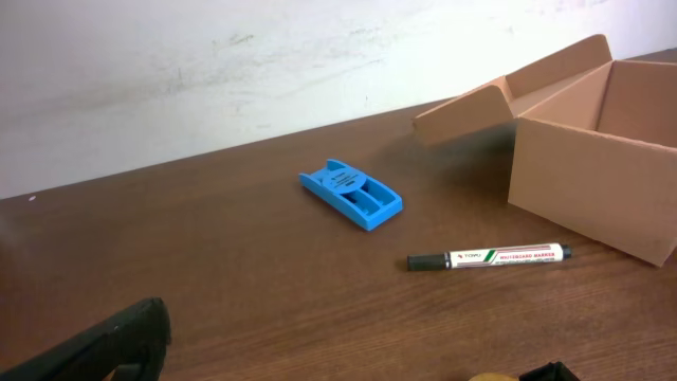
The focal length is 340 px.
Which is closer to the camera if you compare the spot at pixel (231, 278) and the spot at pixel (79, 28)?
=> the spot at pixel (231, 278)
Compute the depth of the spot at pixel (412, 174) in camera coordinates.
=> about 451 mm
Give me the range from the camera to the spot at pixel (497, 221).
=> about 354 mm
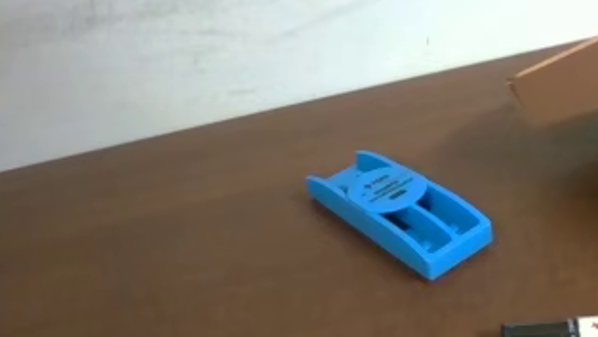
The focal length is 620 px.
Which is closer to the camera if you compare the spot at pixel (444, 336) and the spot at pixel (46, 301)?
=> the spot at pixel (444, 336)
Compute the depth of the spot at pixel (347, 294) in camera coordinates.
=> about 373 mm
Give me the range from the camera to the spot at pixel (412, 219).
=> about 390 mm
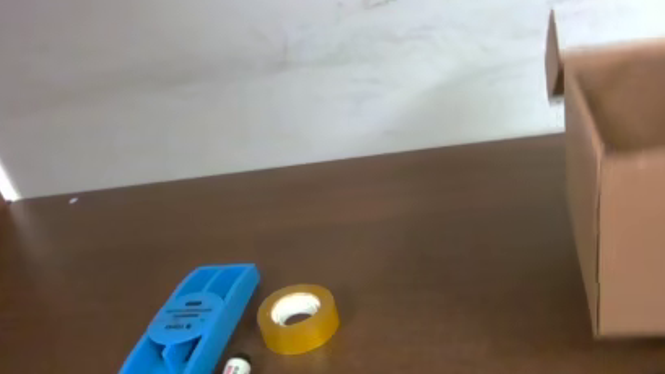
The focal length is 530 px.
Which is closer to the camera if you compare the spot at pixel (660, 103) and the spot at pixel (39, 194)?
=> the spot at pixel (660, 103)
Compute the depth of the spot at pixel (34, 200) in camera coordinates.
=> about 732 mm
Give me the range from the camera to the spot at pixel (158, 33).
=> about 613 mm
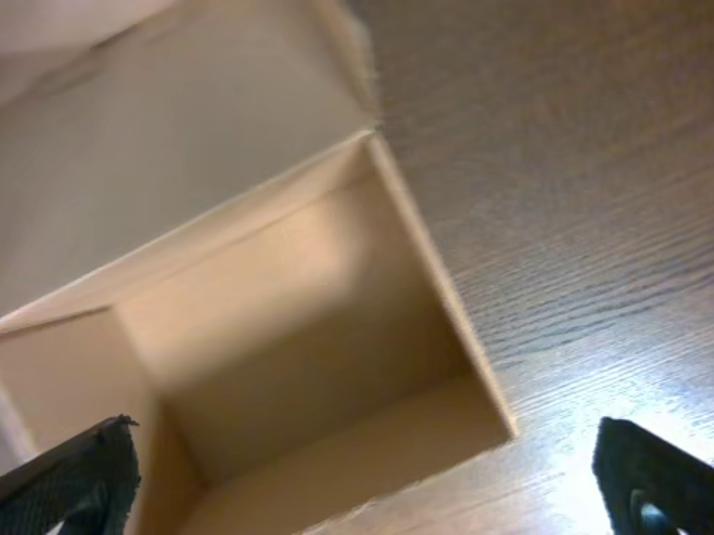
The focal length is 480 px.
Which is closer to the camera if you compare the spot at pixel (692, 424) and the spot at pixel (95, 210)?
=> the spot at pixel (95, 210)
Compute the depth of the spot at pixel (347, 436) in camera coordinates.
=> about 288 mm
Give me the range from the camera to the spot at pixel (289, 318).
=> about 295 mm
